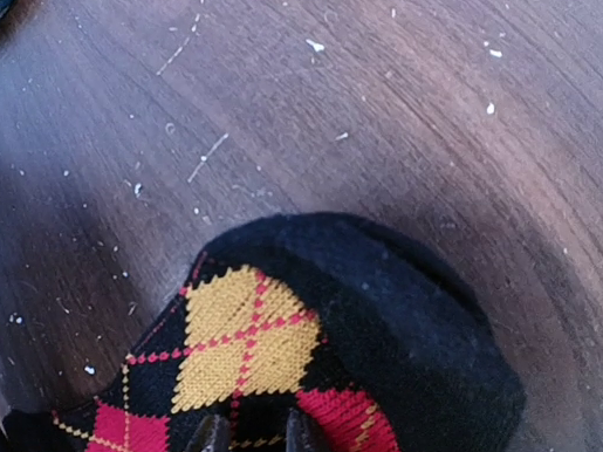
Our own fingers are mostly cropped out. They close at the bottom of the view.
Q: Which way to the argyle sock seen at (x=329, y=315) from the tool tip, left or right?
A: For the argyle sock seen at (x=329, y=315), it's right.
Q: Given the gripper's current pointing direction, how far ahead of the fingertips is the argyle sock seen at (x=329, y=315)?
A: 0.8 cm ahead.
